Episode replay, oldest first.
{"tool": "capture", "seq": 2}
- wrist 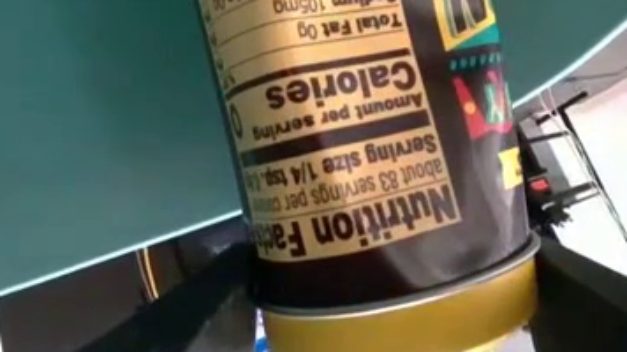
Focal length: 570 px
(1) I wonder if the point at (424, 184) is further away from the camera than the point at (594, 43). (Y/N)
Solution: N
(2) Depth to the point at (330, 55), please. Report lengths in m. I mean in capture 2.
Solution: 0.087
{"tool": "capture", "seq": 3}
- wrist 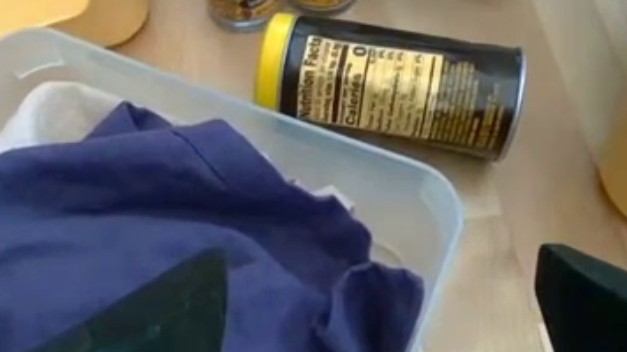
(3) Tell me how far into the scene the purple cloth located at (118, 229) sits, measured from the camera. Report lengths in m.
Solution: 0.181
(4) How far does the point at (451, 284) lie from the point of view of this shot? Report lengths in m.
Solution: 0.238
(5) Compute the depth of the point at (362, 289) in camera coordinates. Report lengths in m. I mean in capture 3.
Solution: 0.179
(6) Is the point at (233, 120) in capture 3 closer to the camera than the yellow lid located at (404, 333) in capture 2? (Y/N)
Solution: N
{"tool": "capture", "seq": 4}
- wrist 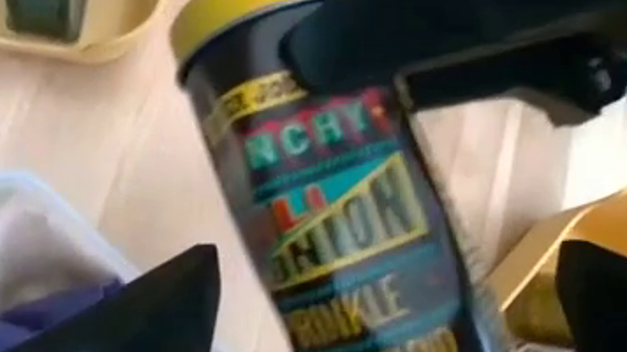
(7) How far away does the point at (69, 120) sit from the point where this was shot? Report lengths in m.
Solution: 0.281
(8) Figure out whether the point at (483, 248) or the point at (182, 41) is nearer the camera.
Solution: point at (182, 41)
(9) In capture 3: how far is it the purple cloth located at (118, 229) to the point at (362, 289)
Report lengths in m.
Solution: 0.078
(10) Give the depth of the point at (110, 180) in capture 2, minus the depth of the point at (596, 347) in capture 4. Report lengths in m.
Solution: 0.041
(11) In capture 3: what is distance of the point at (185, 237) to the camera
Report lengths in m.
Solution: 0.181
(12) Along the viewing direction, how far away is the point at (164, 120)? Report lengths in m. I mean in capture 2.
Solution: 0.136
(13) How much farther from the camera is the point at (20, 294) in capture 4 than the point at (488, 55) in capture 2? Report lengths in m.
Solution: 0.129
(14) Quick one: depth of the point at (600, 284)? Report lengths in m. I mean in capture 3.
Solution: 0.085
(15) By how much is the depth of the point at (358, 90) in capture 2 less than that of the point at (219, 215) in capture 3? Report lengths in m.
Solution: 0.104
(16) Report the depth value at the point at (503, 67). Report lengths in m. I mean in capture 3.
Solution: 0.229
